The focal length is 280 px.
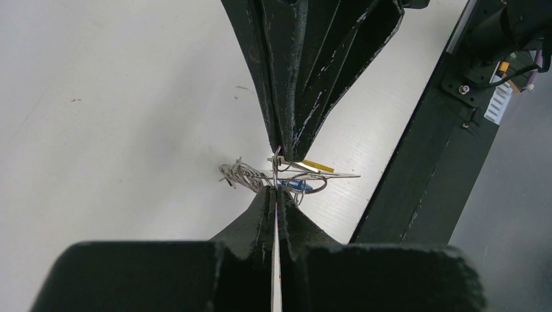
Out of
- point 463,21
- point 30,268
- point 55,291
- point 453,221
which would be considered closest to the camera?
point 55,291

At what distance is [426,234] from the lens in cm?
40.4

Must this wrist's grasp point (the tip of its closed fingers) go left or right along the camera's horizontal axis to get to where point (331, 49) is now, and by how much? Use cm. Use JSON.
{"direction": "right", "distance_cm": 2.3}

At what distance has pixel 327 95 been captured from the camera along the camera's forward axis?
0.13 metres

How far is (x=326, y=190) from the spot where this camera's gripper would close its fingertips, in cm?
25.4

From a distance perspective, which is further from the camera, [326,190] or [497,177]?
[497,177]

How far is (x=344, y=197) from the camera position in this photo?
39.5 cm

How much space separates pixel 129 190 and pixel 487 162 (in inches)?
20.27

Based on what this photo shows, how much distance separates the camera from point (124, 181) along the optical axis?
363mm

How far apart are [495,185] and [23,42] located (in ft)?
2.27

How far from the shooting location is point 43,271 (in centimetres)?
34.5

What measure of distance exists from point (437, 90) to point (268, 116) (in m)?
0.40

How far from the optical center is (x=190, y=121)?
1.241ft

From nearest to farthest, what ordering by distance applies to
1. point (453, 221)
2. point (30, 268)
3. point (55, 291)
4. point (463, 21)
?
point (55, 291)
point (30, 268)
point (453, 221)
point (463, 21)

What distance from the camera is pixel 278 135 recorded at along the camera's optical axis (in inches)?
5.05

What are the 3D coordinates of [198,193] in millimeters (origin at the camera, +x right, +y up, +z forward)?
(-108, -47, 373)

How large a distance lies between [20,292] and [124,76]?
296mm

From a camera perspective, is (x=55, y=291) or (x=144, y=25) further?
(x=144, y=25)

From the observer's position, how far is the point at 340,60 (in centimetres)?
12.1

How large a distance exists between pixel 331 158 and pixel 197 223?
20.0 cm

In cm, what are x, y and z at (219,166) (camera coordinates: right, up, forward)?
(-8.0, -1.1, 37.8)

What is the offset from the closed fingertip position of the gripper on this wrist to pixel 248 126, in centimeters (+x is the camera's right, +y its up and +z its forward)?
(-4.0, 6.1, 23.7)

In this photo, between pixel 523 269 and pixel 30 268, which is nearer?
pixel 30 268

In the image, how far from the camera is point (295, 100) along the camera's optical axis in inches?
4.60

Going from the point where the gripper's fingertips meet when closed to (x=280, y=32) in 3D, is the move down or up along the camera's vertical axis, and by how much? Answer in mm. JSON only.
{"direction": "up", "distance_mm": 58}

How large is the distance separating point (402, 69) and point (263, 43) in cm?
38.2

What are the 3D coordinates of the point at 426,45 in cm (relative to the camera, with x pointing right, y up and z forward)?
(22.3, 17.1, 42.6)
